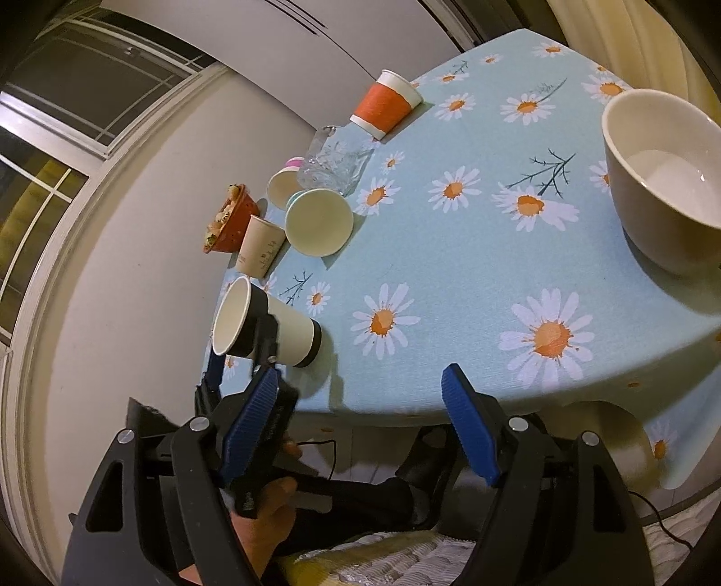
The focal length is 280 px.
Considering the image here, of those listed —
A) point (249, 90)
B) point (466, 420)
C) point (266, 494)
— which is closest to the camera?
point (466, 420)

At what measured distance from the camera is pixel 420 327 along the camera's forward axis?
0.20m

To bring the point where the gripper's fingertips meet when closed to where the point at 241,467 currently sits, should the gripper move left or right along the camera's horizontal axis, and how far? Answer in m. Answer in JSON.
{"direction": "left", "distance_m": 0.037}

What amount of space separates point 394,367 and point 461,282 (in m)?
0.08

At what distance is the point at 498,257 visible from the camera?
172 mm

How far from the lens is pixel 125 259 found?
614mm

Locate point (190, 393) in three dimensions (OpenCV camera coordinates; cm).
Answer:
(-50.0, 28.1, 69.3)

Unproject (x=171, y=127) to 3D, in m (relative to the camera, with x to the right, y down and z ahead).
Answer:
(-0.767, -0.714, 0.783)

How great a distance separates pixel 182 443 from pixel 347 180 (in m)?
0.35

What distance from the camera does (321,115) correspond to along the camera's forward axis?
1390mm

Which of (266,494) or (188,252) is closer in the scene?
(266,494)

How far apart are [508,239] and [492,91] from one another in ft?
0.71

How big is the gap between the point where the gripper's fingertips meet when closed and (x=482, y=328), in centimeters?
8.8

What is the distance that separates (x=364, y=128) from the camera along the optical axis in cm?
31.9

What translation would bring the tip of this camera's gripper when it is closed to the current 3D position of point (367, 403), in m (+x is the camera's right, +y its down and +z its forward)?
(0.007, 0.043, 0.074)

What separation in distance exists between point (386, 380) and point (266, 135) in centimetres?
145.2

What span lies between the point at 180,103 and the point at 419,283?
1.34m

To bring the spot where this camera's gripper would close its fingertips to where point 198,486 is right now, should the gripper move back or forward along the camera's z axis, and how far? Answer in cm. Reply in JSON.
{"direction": "back", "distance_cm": 8.1}

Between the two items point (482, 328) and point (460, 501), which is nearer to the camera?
point (482, 328)

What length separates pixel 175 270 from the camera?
0.75 m

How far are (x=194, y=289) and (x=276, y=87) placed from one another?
125.9 cm

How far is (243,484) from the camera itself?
0.494ft

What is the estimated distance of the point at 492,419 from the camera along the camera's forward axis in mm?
76

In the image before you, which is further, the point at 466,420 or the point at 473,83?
the point at 473,83

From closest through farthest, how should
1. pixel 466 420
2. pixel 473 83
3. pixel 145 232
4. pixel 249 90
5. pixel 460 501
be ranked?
1. pixel 466 420
2. pixel 473 83
3. pixel 460 501
4. pixel 145 232
5. pixel 249 90

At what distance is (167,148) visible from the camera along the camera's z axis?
0.77 metres

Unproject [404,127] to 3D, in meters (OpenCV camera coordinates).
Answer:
(0.065, -0.233, 0.319)
